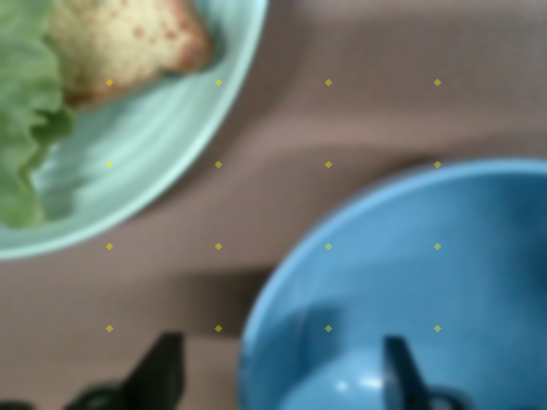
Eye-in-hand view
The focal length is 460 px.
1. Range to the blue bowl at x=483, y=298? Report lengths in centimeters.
17 cm
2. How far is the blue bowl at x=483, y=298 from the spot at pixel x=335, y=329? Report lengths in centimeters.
6 cm
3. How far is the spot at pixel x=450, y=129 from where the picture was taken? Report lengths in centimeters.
15 cm
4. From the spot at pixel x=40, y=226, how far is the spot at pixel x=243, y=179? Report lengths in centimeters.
7 cm
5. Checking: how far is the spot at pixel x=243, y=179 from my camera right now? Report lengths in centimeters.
17 cm
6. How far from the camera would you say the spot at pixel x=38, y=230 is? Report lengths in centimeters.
15 cm
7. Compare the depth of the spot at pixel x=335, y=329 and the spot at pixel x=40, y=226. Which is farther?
the spot at pixel x=335, y=329
